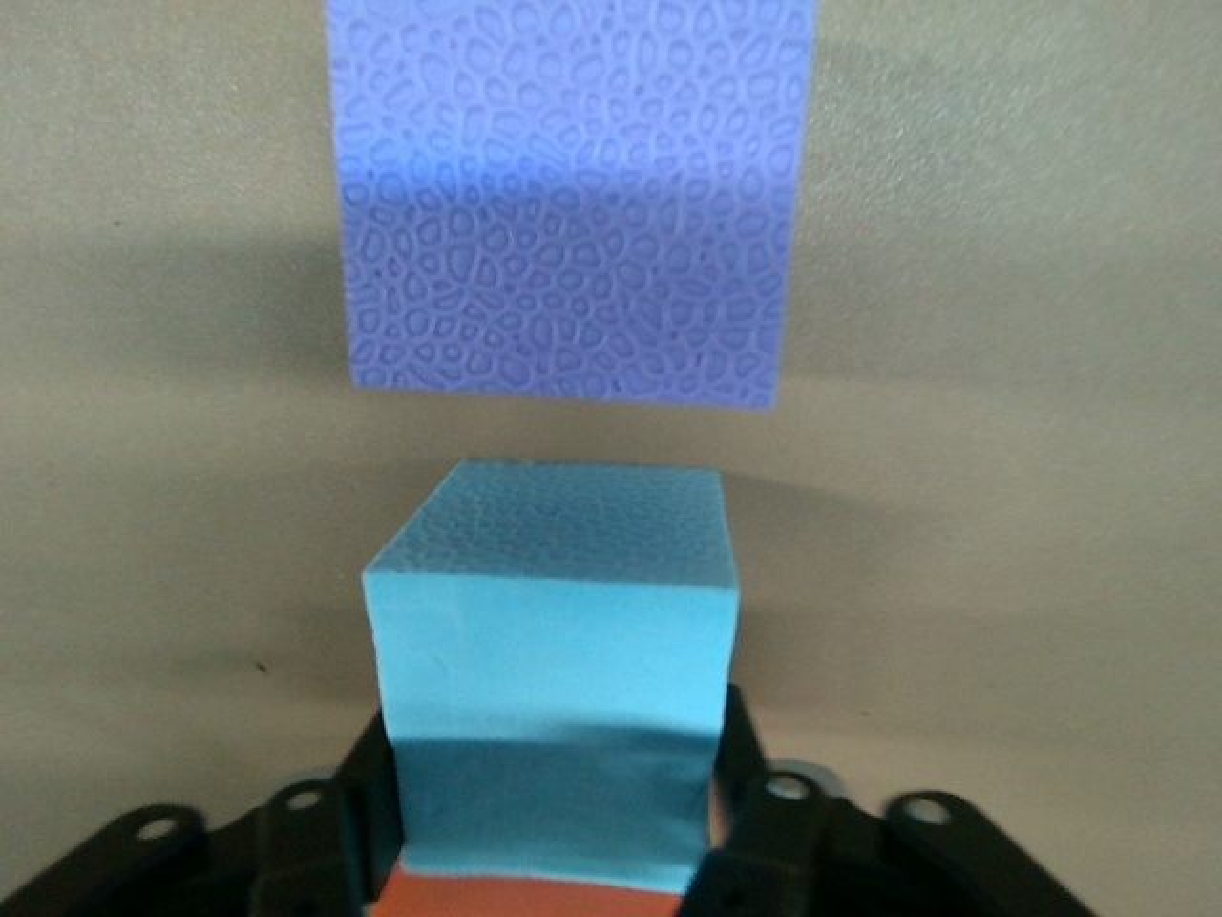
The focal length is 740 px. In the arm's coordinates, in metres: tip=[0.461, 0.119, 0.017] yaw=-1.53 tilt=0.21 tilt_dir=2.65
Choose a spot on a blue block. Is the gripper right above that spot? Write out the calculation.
Blue block: pixel (554, 602)
Going straight down, the gripper lands at: (567, 730)
Gap right in the image ~ 0.005 m
Gap up in the image ~ 0.049 m
Image right, in the arm's axes = (cos(yaw), sin(yaw)) = (cos(-1.53), sin(-1.53)) = (0.041, -0.999)
Image up, in the arm's axes = (-sin(yaw), cos(yaw)) = (0.999, 0.041)
Move = gap right * image right + gap up * image up = 0.005 * (0.041, -0.999) + 0.049 * (0.999, 0.041) = (0.049, -0.003) m
Target = tip + move = (0.461, 0.119) + (0.049, -0.003) = (0.510, 0.116) m
Length of the move = sqrt(0.049**2 + (-0.003)**2) = 0.049 m
Lined up (within 0.02 m)? 0.049 >= 0.02, so no
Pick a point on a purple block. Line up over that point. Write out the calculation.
Purple block: pixel (569, 170)
Going straight down, the gripper lands at: (567, 730)
Gap right in the image ~ 0.011 m
Gap up in the image ~ 0.113 m
Image right, in the arm's axes = (cos(yaw), sin(yaw)) = (cos(-1.53), sin(-1.53)) = (0.041, -0.999)
Image up, in the arm's axes = (-sin(yaw), cos(yaw)) = (0.999, 0.041)
Move = gap right * image right + gap up * image up = 0.011 * (0.041, -0.999) + 0.113 * (0.999, 0.041) = (0.113, -0.006) m
Target = tip + move = (0.461, 0.119) + (0.113, -0.006) = (0.574, 0.113) m
Length of the move = sqrt(0.113**2 + (-0.006)**2) = 0.113 m
Already lined up (within 0.02 m)? 0.113 >= 0.02, so no
